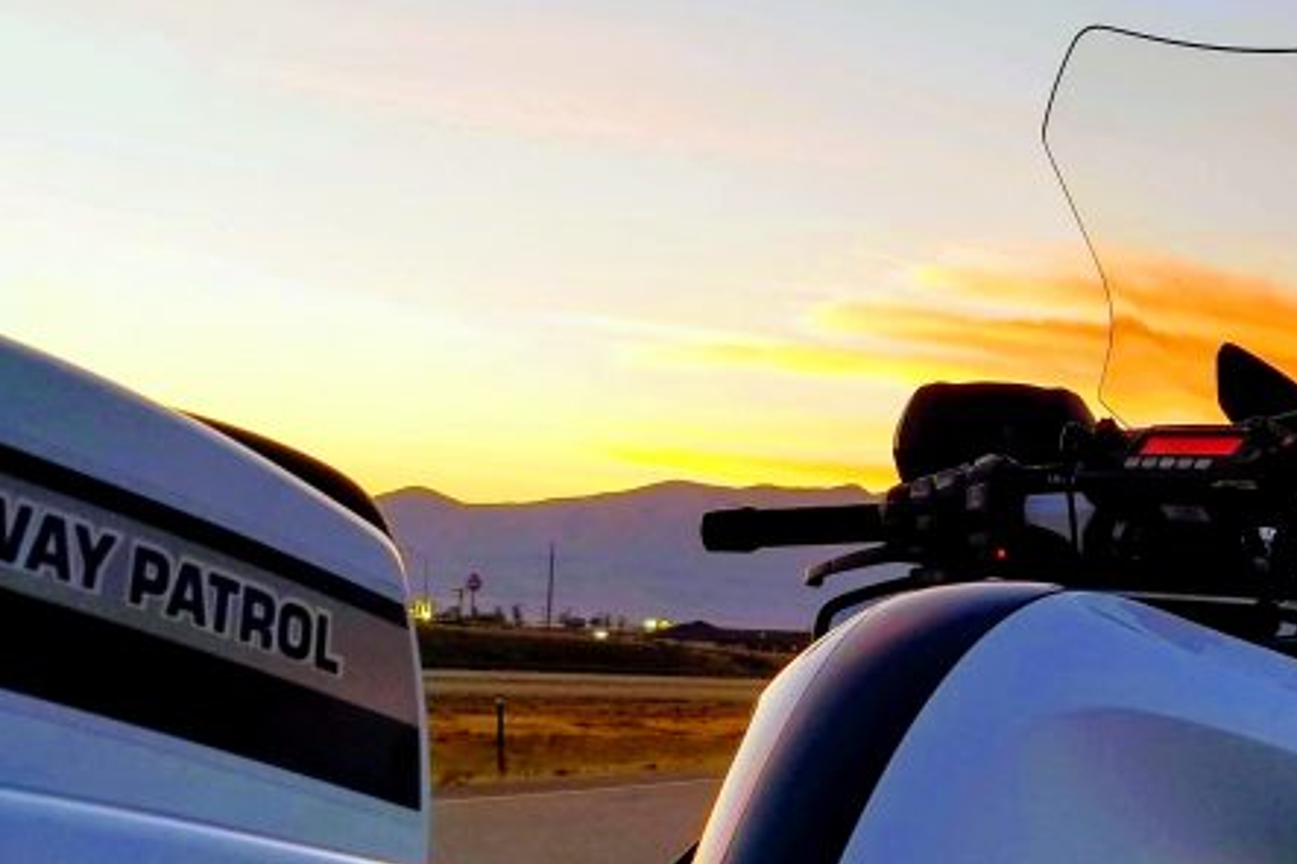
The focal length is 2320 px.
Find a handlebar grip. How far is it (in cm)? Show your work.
Pixel: (789, 525)
Edge pixels: (704, 531), (882, 519)
Span in pixels = sqrt((882 - 704)^2 + (531 - 519)^2) = 178 px
Physical span: about 12.3 cm
Distance = focal length * physical span / span in pixels = 2320 * 12.3 / 178 = 160.3 cm
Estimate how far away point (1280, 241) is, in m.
1.508
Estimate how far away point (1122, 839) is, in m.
1.066
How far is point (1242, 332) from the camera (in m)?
1.523
